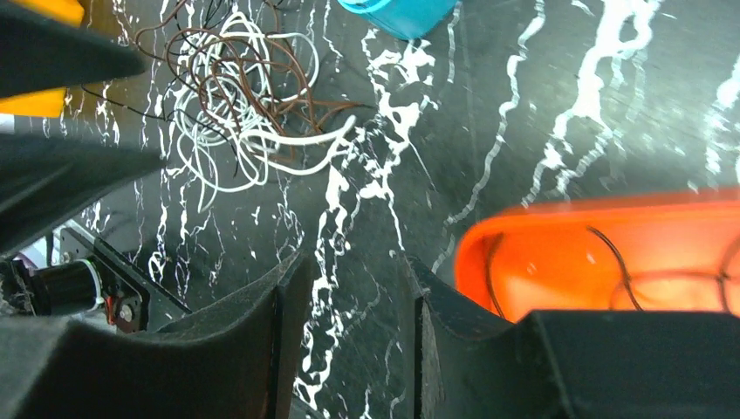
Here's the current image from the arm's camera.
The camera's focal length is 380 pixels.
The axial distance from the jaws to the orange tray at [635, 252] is 16 millimeters.
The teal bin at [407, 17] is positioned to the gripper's right.
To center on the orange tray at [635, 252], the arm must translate right.
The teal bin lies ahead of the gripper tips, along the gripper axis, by 122 millimeters.
